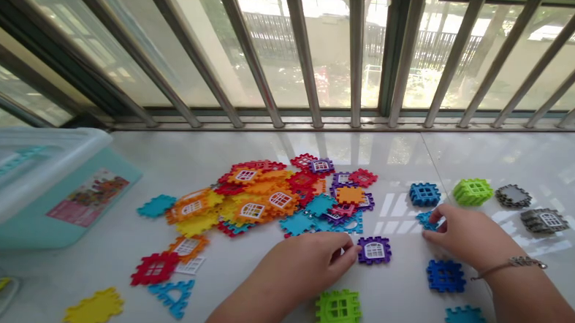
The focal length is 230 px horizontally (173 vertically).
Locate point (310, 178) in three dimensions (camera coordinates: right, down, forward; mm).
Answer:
(47, 47, 479)

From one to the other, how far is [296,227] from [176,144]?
465mm

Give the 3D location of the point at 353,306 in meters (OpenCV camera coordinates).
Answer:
(0.078, 0.247, 0.265)

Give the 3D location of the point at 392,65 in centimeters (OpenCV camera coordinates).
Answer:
(23.0, -29.2, 49.1)

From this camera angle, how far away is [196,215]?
44.1 cm

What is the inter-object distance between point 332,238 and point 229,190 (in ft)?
0.824

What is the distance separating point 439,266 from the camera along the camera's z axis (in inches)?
10.66

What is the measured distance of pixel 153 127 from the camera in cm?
73.6

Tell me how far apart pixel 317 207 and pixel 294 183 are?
8.9cm

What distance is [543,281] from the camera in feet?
0.471

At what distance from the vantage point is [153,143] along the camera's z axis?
0.722m

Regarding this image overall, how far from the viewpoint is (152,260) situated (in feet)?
1.361

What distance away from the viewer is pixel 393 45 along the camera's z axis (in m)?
0.460

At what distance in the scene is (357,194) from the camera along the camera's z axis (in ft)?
1.328

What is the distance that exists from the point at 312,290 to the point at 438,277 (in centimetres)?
18.4

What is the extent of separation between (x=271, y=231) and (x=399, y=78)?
0.473 meters

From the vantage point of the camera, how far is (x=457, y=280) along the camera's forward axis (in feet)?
0.817
